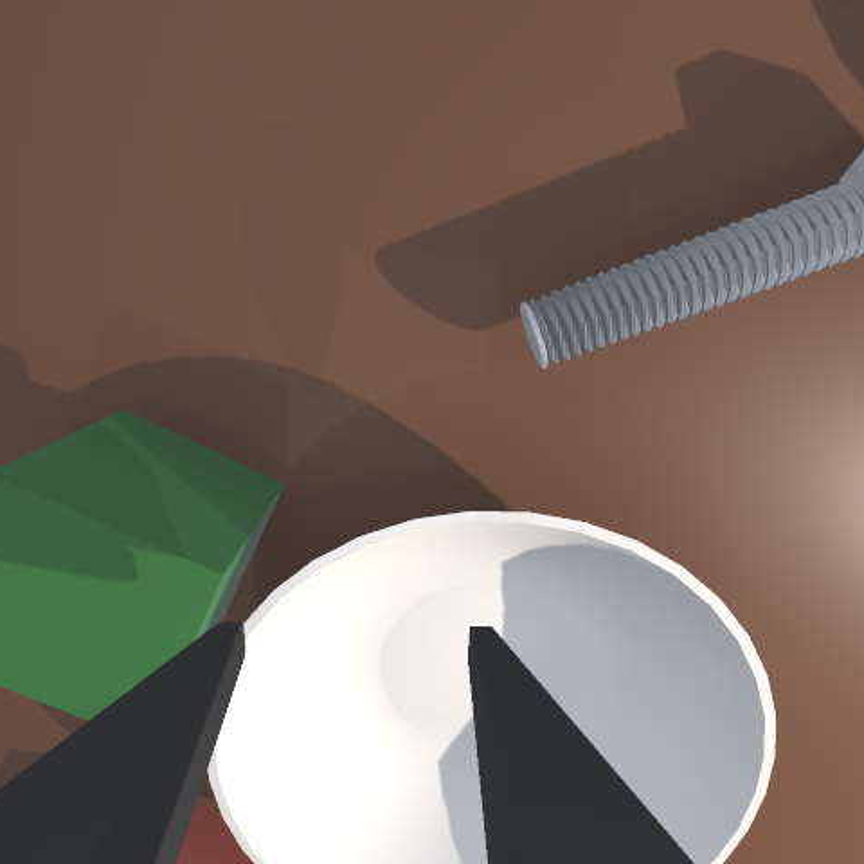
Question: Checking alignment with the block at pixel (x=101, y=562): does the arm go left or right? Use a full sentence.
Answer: Horizontally, the block at pixel (x=101, y=562) is offset from the gripper to the left.

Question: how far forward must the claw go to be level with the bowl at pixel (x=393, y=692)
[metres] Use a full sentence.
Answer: The approach depth from the fingertips to the bowl at pixel (x=393, y=692) is about 0.064 m.

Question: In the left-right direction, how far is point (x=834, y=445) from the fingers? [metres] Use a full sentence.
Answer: The TCP must translate sideways to align with point (x=834, y=445), by 0.147 m right.

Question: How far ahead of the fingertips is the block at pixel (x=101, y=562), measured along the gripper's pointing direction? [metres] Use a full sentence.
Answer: The forward distance from the fingertips along the gripper's axis to the block at pixel (x=101, y=562) is 0.015 m.

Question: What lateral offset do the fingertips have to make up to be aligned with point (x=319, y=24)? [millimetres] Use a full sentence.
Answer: Seen from the wrist camera, point (x=319, y=24) is offset from the fingertips by 12 mm left.

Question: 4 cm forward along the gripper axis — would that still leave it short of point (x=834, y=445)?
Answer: yes

